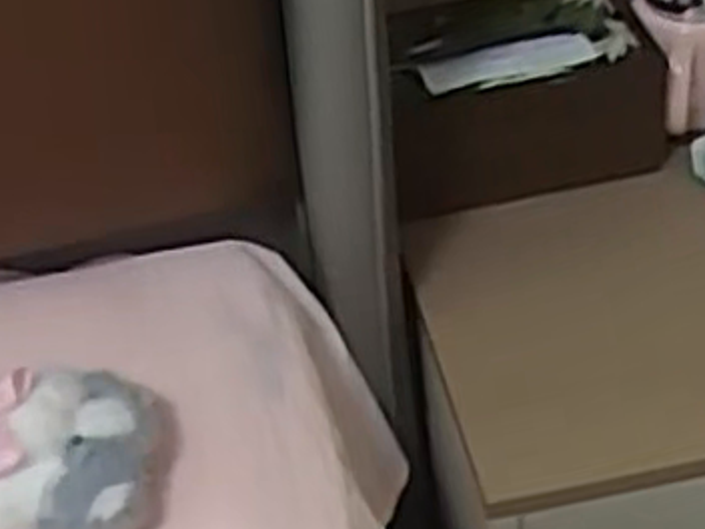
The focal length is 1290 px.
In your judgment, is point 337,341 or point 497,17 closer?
point 337,341

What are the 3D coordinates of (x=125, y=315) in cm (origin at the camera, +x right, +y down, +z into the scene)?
(-14.4, 3.2, 81.4)

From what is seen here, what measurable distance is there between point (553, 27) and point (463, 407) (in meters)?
0.30

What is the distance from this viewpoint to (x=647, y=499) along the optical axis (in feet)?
2.56

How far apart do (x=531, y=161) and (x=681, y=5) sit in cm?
15.4

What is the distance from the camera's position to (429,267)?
3.070ft

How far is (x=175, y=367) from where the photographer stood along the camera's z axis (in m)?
0.76

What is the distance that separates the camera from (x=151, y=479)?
26.15 inches

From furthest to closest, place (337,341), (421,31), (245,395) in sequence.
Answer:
1. (421,31)
2. (337,341)
3. (245,395)

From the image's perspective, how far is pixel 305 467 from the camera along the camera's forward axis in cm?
70.8

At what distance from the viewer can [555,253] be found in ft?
3.00

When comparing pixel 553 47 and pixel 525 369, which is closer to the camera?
pixel 525 369

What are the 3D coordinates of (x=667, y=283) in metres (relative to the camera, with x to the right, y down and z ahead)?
(0.213, 0.013, 0.884)

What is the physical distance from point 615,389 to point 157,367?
30.4 cm

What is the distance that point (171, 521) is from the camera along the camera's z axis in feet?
2.21

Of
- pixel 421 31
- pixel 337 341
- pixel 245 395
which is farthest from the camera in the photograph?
pixel 421 31

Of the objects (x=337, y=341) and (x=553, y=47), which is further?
(x=553, y=47)

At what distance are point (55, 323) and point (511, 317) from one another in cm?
30.7

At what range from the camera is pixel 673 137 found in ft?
3.12

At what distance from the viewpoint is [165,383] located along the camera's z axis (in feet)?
2.48

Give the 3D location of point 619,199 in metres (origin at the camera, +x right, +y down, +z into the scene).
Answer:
(0.193, -0.047, 0.947)

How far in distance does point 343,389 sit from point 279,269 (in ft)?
0.33

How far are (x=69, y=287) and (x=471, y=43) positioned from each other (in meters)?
0.35
